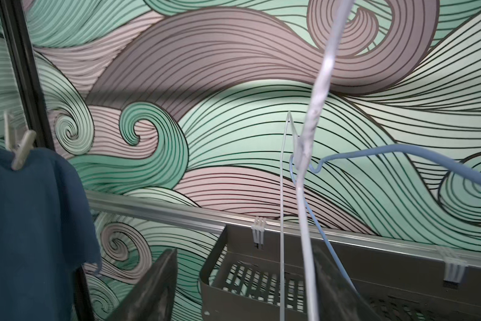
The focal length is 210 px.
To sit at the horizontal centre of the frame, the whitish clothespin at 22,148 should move right.
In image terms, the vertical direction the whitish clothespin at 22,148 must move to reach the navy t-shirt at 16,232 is down.
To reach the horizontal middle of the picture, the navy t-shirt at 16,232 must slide right.
